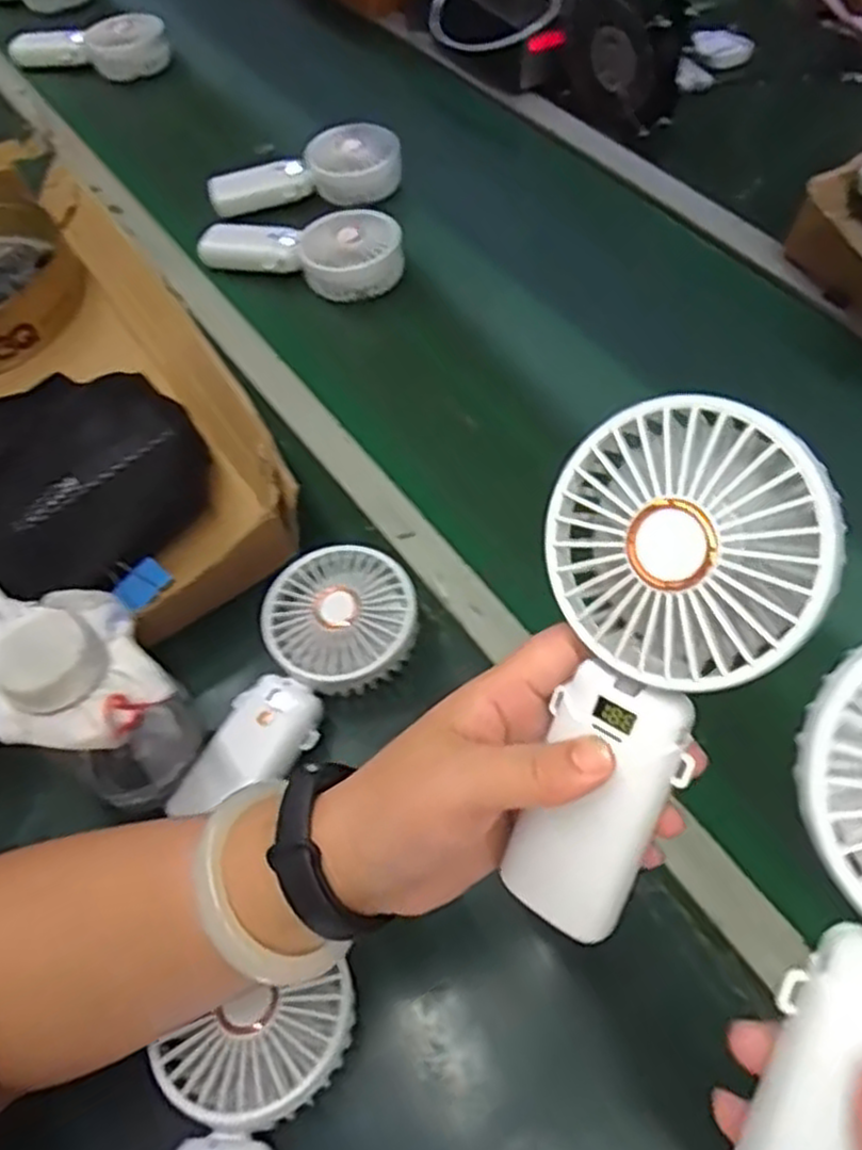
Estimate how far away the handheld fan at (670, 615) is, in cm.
26.3
